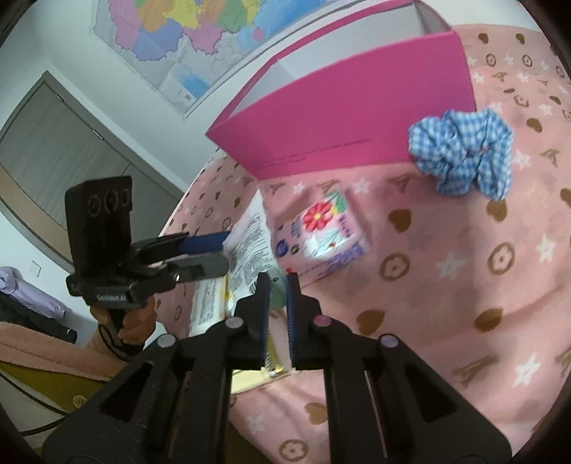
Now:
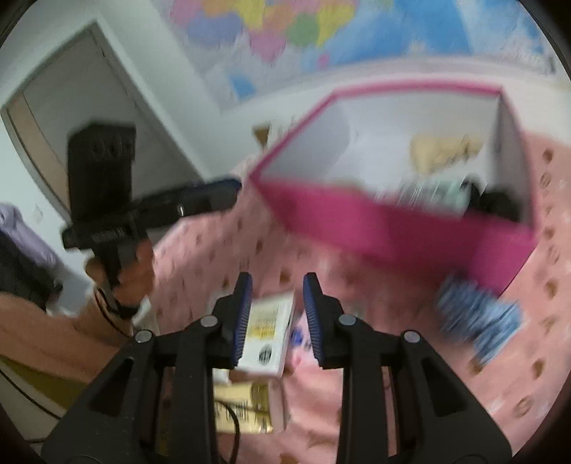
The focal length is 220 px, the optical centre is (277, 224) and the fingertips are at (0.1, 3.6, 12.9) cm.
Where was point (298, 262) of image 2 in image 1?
[274, 195]
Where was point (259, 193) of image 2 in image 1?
[228, 155]
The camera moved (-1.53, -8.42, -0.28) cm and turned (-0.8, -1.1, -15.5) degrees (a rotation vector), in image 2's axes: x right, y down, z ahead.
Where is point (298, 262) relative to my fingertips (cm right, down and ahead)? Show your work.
Same point in image 1: (274, 195)
Lens distortion: small
Corrected for the turn = (274, 195) rotated by (0.8, 1.1, 15.5) degrees = (286, 193)
Disparity in y = 193 - 262 = -69 px
Pixels from centre = 193 - 224 = -31 px
Depth = (focal length × move down - pixels from centre × move ahead) / disparity = (220 × (-8.42) - (-31) × (-0.28)) / (-69) = (-1852.4 - 8.68) / (-69) = -1861.08 / (-69) = 27.0 cm
Right of the camera = (x - centre x) × depth / focal length = (298 - 277) × 27.0 / 220 = 2.6 cm
Down from the camera = (y - centre y) × depth / focal length = (262 - 224) × 27.0 / 220 = 4.7 cm
Offset = (right, down, depth) - fingertips = (2.6, 4.7, 27.0) - (0.1, 3.6, 12.9) = (2.5, 1.1, 14.1) cm
Between the fingers? no
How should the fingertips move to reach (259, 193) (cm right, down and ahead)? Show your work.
Same point in image 1: (228, 155)
Lens distortion: too large to triangulate
Depth by eye ≈ 27.2 cm
Right of the camera = (x - centre x) × depth / focal length = (259 - 277) × 27.2 / 220 = -2.2 cm
Down from the camera = (y - centre y) × depth / focal length = (193 - 224) × 27.2 / 220 = -3.8 cm
Offset = (right, down, depth) - fingertips = (-2.2, -3.8, 27.2) - (0.1, 3.6, 12.9) = (-2.3, -7.4, 14.3) cm
Between the fingers? no
